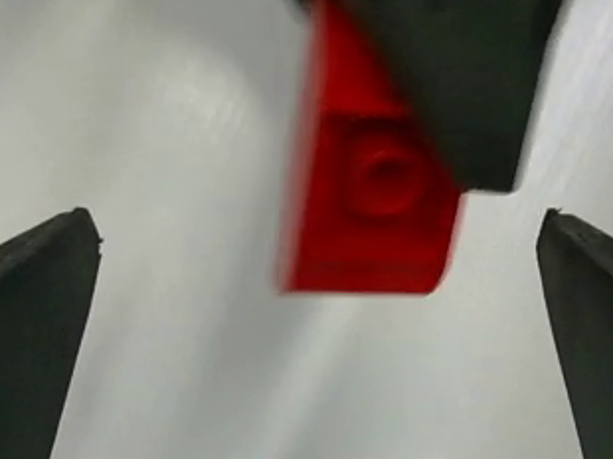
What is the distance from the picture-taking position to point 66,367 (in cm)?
14.1

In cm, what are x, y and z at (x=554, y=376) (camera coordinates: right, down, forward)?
(11.1, 6.5, 35.0)

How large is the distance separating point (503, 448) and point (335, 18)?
10.41 inches

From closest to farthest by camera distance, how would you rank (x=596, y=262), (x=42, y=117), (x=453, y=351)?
(x=596, y=262)
(x=42, y=117)
(x=453, y=351)

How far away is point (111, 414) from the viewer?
0.332 meters

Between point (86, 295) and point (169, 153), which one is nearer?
point (86, 295)

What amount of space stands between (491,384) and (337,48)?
24.6cm

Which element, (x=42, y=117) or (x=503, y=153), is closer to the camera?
(x=503, y=153)

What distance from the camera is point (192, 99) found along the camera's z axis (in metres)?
0.323

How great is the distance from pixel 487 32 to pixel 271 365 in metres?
0.230

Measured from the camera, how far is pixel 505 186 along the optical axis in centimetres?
14.0

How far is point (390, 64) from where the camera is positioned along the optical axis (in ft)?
0.426

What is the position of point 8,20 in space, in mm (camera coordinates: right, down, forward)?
(-121, -85, 313)

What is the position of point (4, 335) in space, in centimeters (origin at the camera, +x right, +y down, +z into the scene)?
(-4.3, 1.5, 11.6)

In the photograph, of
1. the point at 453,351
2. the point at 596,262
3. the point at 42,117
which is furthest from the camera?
the point at 453,351

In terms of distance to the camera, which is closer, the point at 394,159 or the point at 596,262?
the point at 596,262

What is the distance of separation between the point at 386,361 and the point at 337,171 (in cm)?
21.3

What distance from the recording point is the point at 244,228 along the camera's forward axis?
330mm

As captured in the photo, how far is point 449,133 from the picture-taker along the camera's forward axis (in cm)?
13.4

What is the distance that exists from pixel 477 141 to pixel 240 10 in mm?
209

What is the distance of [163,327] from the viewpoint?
33.1 cm

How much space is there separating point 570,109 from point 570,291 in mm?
229

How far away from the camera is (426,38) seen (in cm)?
12.8
